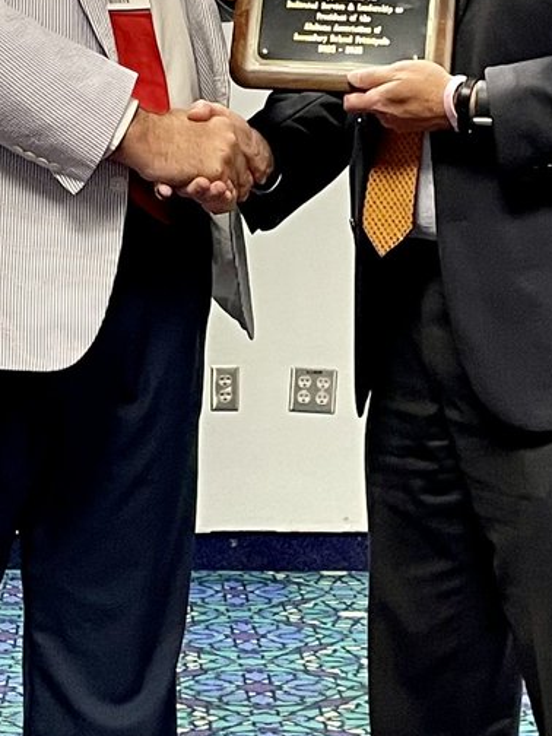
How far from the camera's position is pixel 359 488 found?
5478 millimetres

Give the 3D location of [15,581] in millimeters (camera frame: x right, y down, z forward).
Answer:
(-679, 557, 5445)

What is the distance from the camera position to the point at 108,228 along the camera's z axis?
252 centimetres

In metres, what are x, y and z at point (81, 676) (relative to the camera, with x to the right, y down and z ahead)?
(-0.25, 0.40, 2.68)

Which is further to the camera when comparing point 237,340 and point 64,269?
point 237,340

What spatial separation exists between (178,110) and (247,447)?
2.91 m

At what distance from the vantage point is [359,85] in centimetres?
244

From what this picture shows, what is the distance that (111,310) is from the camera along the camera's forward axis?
260 centimetres

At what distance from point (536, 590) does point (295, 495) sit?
3.02 m

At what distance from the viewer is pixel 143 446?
266cm

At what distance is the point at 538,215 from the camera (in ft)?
8.00

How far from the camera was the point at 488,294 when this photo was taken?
8.03 feet

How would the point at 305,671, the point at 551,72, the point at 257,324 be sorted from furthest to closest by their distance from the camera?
the point at 257,324, the point at 305,671, the point at 551,72

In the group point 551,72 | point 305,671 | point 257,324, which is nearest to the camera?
point 551,72

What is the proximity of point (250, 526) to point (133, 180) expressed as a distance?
2.99 m

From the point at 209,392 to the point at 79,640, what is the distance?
279 centimetres

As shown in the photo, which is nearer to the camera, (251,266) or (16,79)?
(16,79)

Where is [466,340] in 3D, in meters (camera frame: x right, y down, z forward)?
(0.22, -0.03, 2.45)

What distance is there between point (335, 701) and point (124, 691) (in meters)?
1.71

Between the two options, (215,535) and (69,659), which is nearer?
(69,659)

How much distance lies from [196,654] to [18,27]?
250 centimetres

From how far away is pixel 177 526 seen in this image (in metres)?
2.73

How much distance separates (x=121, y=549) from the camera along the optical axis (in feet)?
8.79
